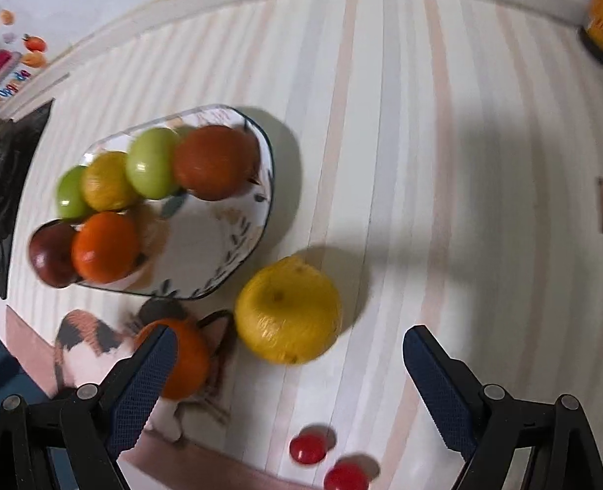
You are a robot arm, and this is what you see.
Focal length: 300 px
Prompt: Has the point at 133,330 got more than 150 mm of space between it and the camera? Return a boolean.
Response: true

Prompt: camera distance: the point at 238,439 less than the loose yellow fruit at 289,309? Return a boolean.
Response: false

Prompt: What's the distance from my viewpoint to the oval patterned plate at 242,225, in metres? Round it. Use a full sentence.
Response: The oval patterned plate at 242,225 has a depth from the camera of 0.22 m.

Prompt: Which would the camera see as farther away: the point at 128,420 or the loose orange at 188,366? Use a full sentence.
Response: Of the point at 128,420 and the loose orange at 188,366, the camera is farther from the loose orange at 188,366.

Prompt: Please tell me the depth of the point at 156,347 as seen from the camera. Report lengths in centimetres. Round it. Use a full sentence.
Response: From the viewpoint of this photo, the point at 156,347 is 9 cm away.

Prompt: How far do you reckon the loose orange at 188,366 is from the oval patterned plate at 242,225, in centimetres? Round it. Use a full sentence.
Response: The vector from the loose orange at 188,366 to the oval patterned plate at 242,225 has a length of 11 cm.

